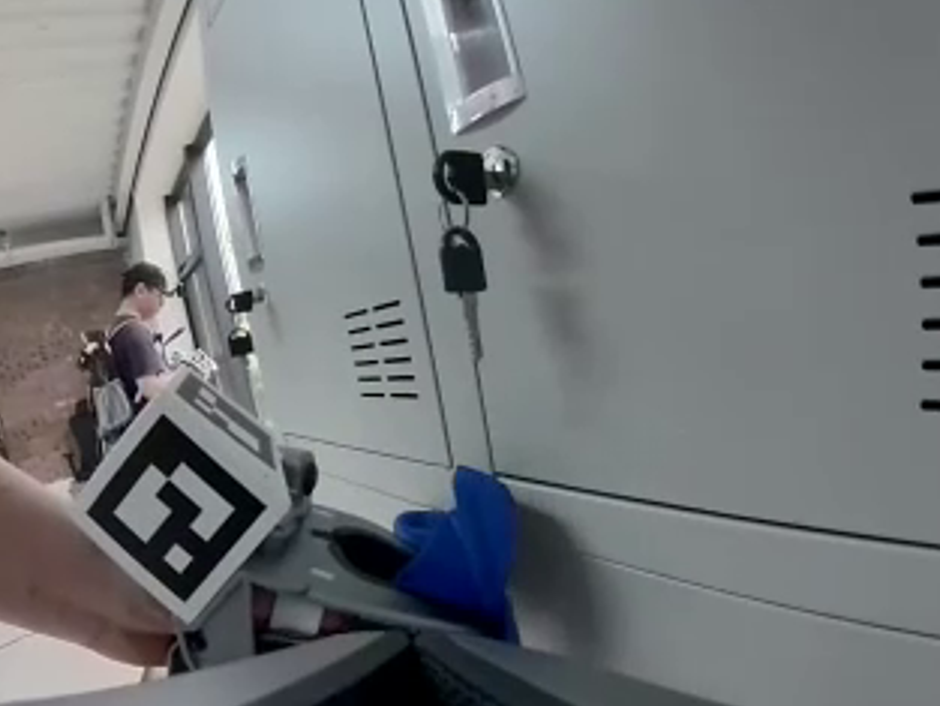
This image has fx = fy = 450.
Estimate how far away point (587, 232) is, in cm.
15.4
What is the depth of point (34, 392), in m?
3.608
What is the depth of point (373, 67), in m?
0.212
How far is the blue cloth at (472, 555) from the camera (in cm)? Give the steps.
Real span ≈ 4.8 cm
Edges: (412, 557), (514, 555)
Span in the image = √((514 - 412)² + (557 - 555)²) = 102 px
Depth = focal length × real span / span in the image = 450 × 4.8 / 102 = 21.2 cm
